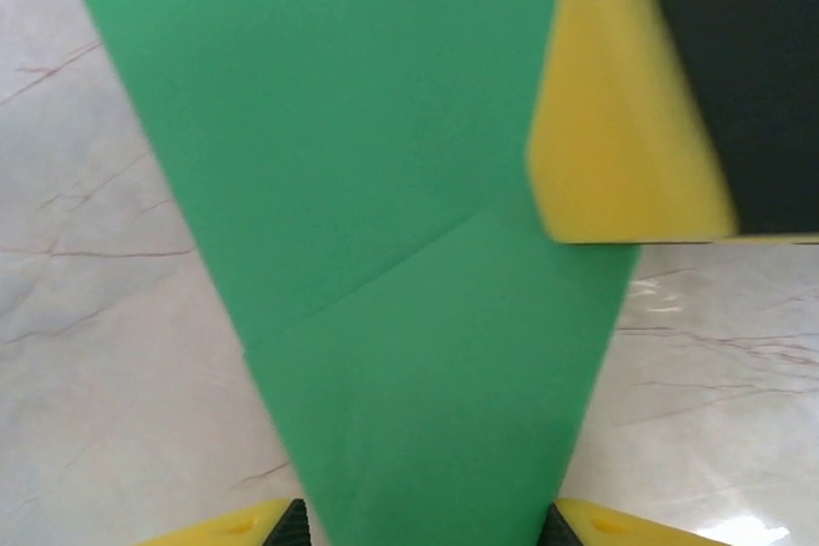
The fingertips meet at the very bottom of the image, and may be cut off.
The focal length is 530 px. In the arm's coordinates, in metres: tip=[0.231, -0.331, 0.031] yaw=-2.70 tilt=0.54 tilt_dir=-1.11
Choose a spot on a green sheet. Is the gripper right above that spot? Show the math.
Green sheet: pixel (338, 141)
Going straight down, the gripper lands at: (421, 509)
Offset right in the picture ≈ -0.017 m
Offset up in the picture ≈ 0.076 m
Picture right, in the arm's axes = (cos(yaw), sin(yaw)) = (cos(-2.70), sin(-2.70)) = (-0.904, -0.427)
Picture up, in the arm's axes = (-sin(yaw), cos(yaw)) = (0.427, -0.904)
Move = offset right · picture right + offset up · picture up = -0.017 · (-0.904, -0.427) + 0.076 · (0.427, -0.904) = (0.048, -0.061) m
Goal = tip + move = (0.231, -0.331) + (0.048, -0.061) = (0.279, -0.392) m
Length of the move = √(0.048² + (-0.061)²) = 0.078 m
Lined up (within 0.02 m)? 0.078 ≥ 0.02, so no
